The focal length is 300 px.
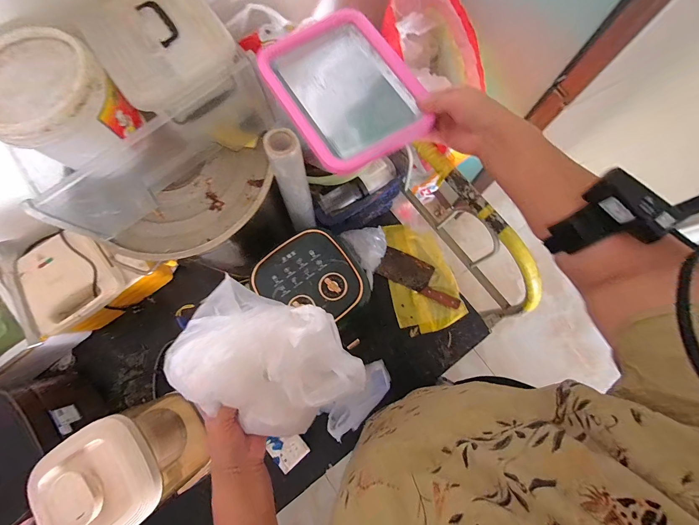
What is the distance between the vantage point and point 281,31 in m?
0.62

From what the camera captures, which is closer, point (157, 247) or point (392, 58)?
point (392, 58)

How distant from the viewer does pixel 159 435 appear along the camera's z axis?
700 millimetres

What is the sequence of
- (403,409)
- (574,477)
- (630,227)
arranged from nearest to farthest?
(574,477), (630,227), (403,409)

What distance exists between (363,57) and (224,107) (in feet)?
1.07

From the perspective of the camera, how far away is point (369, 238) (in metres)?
0.88

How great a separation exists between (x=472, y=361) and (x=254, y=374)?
1304 millimetres

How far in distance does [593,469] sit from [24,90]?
834 millimetres

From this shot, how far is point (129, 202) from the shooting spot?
0.56 metres

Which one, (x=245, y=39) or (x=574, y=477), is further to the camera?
(x=245, y=39)

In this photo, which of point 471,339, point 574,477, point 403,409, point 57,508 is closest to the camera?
point 574,477

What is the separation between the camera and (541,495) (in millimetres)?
191

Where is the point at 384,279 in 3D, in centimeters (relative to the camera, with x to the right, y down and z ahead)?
(11.3, 5.5, 96.9)

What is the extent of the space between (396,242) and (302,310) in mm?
736

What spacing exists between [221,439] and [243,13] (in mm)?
769

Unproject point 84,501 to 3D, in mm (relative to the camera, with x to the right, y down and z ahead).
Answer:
(-441, 396, 497)

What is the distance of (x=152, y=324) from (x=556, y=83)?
4.293ft

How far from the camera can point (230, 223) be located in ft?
1.94

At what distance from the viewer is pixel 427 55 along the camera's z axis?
813 mm

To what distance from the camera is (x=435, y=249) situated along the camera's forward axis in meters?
1.00

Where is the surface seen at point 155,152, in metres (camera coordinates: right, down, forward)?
(-0.371, -0.212, 0.573)

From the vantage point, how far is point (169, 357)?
1.166 ft

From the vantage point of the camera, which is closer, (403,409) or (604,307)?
(604,307)
